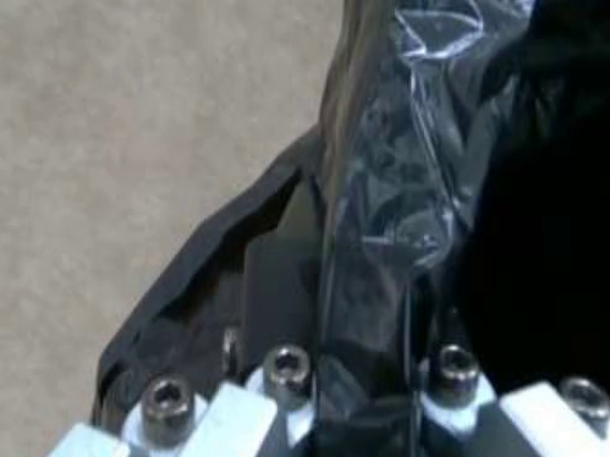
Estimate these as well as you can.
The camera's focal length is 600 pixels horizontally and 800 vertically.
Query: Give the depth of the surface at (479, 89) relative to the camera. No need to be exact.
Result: It's about 11 centimetres away.
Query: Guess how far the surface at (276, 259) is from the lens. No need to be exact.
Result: About 12 centimetres.
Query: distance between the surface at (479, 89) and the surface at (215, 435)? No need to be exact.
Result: Close to 7 centimetres.
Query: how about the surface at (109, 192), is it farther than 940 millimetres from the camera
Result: No
